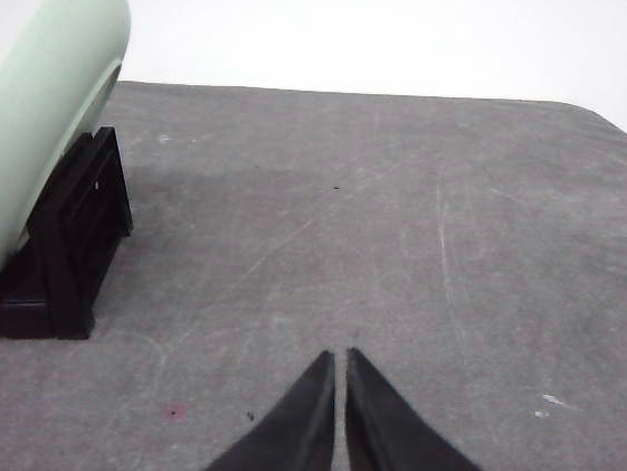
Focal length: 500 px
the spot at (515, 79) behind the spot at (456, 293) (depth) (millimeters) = 344
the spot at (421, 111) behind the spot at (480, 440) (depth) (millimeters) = 410
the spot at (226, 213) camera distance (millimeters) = 410
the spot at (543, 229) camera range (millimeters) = 407
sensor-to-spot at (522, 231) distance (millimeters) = 404
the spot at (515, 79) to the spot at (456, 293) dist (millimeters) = 460
